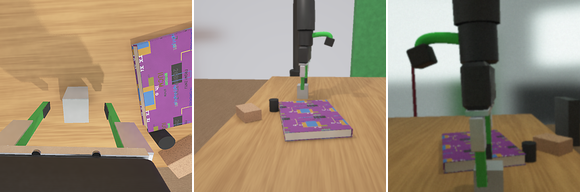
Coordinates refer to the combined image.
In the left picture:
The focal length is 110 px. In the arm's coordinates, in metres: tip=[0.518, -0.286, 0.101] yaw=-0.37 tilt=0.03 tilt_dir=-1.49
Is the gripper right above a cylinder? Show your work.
Cylinder: at (163, 138)
Where the gripper would land: (78, 94)
Gap right in the image ≈ 0.128 m
Gap up in the image ≈ -0.057 m
Image right, in the arm's axes = (cos(yaw), sin(yaw)) = (cos(-0.37), sin(-0.37)) = (0.932, -0.362)
Image up, in the arm's axes = (-sin(yaw), cos(yaw)) = (0.362, 0.932)
Move = gap right * image right + gap up * image up = 0.128 * (0.932, -0.362) + (-0.057) * (0.362, 0.932) = (0.099, -0.099) m
New position = tip + move = (0.518, -0.286) + (0.099, -0.099) = (0.617, -0.385) m
Distance to move = sqrt(0.099^2 + (-0.099)^2) = 0.140 m
Lined up (within 0.02 m)? 0.140 >= 0.02, so no
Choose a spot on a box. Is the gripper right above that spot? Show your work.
Box: at (181, 157)
Where the gripper would land: (78, 94)
Gap right in the image ≈ 0.177 m
Gap up in the image ≈ -0.102 m
Image right, in the arm's axes = (cos(yaw), sin(yaw)) = (cos(-0.37), sin(-0.37)) = (0.932, -0.362)
Image up, in the arm's axes = (-sin(yaw), cos(yaw)) = (0.362, 0.932)
Move = gap right * image right + gap up * image up = 0.177 * (0.932, -0.362) + (-0.102) * (0.362, 0.932) = (0.128, -0.159) m
New position = tip + move = (0.518, -0.286) + (0.128, -0.159) = (0.646, -0.445) m
Distance to move = sqrt(0.128^2 + (-0.159)^2) = 0.204 m
Lined up (within 0.02 m)? 0.204 >= 0.02, so no
